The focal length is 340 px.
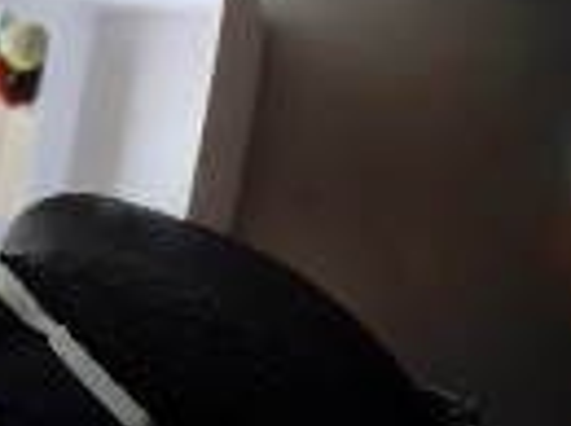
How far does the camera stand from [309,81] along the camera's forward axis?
0.387 metres

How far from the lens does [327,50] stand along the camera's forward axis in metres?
0.380

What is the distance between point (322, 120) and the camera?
1.290 ft

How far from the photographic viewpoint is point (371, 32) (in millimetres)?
374

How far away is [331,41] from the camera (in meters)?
0.379

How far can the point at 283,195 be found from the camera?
409 mm

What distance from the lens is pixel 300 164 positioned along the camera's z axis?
1.322ft
